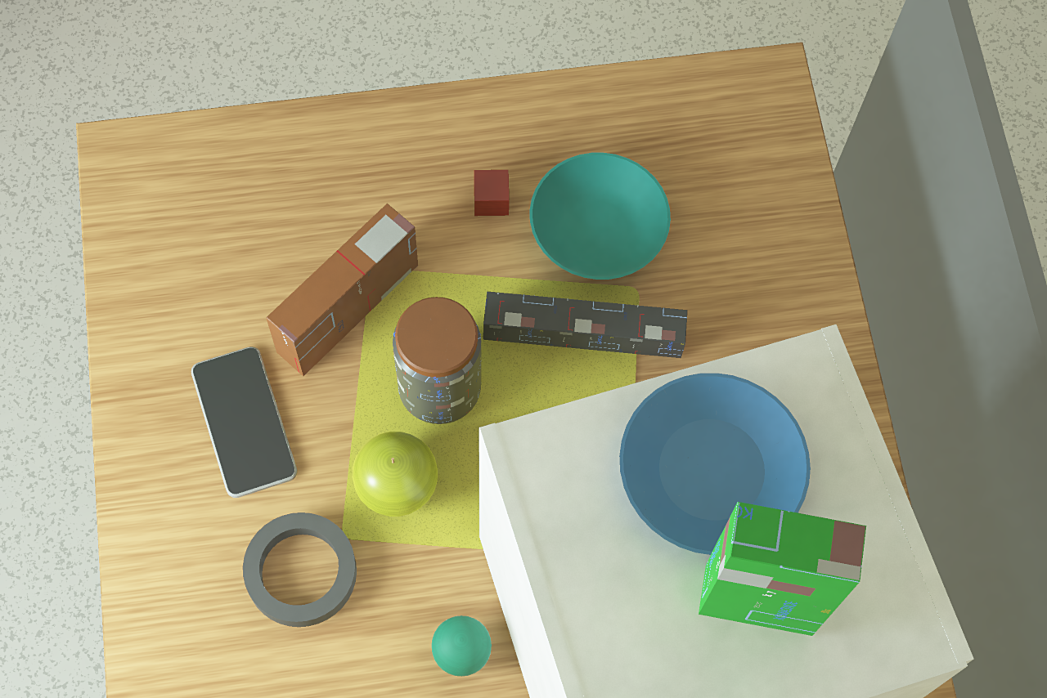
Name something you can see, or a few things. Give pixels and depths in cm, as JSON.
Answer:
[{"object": "box", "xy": [585, 324], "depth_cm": 170.0}, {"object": "cube", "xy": [491, 192], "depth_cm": 176.1}]

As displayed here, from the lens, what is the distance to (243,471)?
1673 mm

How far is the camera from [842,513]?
4.375ft

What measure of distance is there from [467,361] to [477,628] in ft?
0.82

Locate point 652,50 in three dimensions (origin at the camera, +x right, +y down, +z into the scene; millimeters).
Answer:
(223, -518, 2927)

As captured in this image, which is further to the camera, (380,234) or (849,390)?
(380,234)

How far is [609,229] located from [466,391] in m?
0.27

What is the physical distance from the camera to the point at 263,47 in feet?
9.55

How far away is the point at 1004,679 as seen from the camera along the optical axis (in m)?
1.80

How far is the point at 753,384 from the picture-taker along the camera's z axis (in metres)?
1.35

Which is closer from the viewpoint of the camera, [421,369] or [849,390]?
[849,390]

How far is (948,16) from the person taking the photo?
172.2cm

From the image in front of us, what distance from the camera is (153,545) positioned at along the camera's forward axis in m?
1.65

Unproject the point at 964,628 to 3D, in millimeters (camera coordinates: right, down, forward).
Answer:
(500, 317, 1915)

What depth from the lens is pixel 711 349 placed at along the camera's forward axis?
68.56 inches

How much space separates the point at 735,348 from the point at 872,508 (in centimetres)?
43.0

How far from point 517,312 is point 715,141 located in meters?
0.31
